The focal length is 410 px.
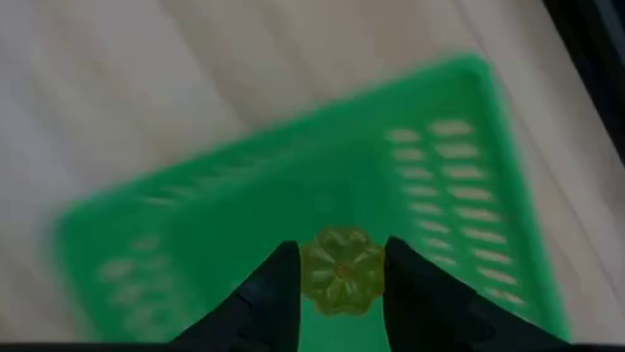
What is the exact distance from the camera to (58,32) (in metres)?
0.134

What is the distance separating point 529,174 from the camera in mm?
183

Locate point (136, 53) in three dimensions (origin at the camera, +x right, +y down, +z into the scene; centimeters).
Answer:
(-6.1, -4.2, 14.1)

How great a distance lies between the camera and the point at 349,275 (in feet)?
0.332

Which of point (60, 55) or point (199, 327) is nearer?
point (199, 327)

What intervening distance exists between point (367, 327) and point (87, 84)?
139 millimetres

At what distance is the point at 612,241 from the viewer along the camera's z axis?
196mm

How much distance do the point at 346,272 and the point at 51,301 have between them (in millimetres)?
109

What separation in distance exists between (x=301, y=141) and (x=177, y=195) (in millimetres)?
49

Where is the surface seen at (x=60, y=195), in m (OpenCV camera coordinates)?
(-0.087, 0.007, 0.138)

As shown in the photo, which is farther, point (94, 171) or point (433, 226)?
point (433, 226)

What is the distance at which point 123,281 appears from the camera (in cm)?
14.5

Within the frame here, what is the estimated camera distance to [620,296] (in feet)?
0.653

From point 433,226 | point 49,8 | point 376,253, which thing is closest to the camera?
point 376,253

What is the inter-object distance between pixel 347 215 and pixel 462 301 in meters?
0.094

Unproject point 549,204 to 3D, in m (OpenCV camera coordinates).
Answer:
(0.106, 0.013, 0.186)

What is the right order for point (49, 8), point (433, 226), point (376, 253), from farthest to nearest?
1. point (433, 226)
2. point (49, 8)
3. point (376, 253)

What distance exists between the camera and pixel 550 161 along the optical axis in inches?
7.28

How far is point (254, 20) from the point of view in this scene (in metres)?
0.150

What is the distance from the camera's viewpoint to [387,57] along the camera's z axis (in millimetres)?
163

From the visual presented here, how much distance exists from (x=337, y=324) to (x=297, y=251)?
79mm
